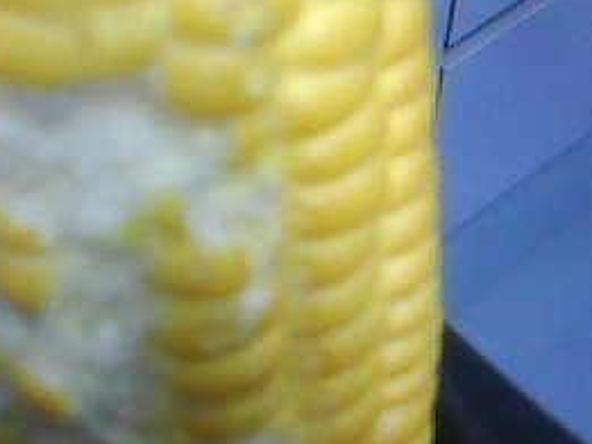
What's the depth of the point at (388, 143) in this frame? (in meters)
That's 0.082 meters.
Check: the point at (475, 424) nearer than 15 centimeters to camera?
Yes.
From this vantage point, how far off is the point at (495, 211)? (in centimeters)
Its depth is about 144.2 centimeters.
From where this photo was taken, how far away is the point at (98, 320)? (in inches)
3.0 inches from the camera.
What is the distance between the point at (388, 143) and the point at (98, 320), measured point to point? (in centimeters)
Best guess: 2.4 centimeters.
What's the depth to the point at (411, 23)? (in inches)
3.2 inches or so.
